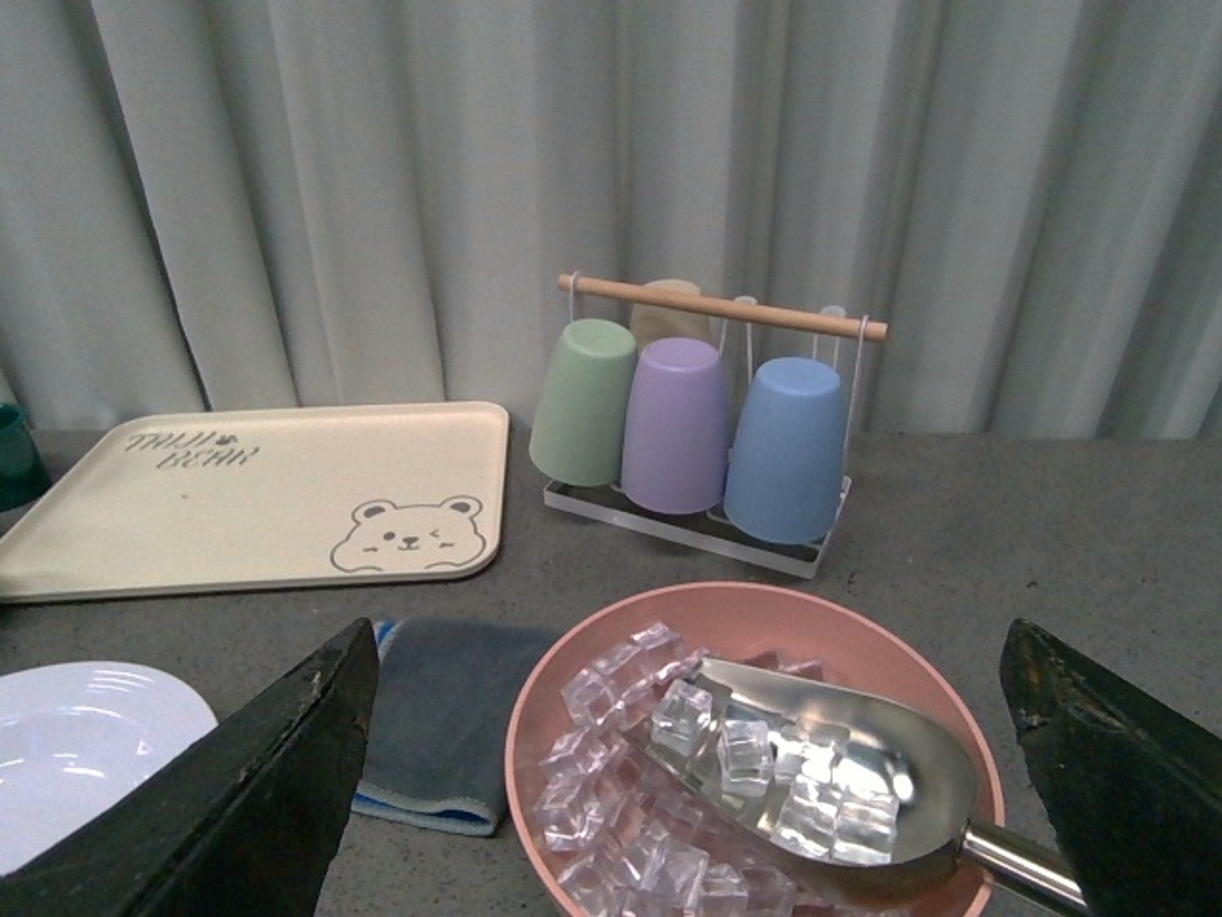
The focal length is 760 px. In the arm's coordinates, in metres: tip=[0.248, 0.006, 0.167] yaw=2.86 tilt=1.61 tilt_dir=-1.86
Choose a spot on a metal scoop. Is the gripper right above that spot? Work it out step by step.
Metal scoop: pixel (917, 751)
Where the gripper would land: below the picture
Offset right in the picture ~ 0.111 m
Offset up in the picture ~ 0.140 m
Picture right, in the arm's axes = (cos(yaw), sin(yaw)) = (cos(2.86), sin(2.86)) = (-0.961, 0.278)
Picture up, in the arm's axes = (-sin(yaw), cos(yaw)) = (-0.278, -0.961)
Move = offset right * picture right + offset up * picture up = 0.111 * (-0.961, 0.278) + 0.140 * (-0.278, -0.961) = (-0.146, -0.104) m
New position = tip + move = (0.248, 0.006) + (-0.146, -0.104) = (0.102, -0.098) m
Distance to move = sqrt((-0.146)**2 + (-0.104)**2) = 0.179 m
Lined up (within 0.02 m)? 0.179 >= 0.02, so no
